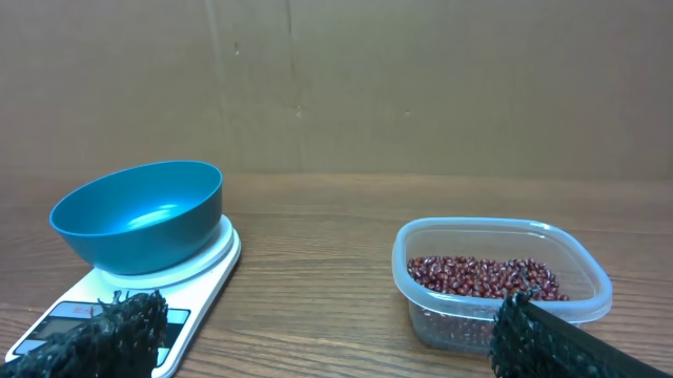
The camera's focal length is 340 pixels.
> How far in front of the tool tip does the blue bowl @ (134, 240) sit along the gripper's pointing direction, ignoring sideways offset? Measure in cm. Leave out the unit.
18.2
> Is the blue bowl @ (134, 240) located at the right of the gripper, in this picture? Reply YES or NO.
NO
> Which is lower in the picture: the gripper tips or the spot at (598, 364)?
the spot at (598, 364)
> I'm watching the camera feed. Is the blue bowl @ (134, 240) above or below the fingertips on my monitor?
above
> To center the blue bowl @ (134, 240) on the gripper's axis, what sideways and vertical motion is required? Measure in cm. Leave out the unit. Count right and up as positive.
-17.9, -9.7
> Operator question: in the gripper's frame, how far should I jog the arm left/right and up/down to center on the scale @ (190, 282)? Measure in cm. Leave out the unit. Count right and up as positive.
-14.7, -16.1
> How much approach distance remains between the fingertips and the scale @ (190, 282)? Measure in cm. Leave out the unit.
20.1
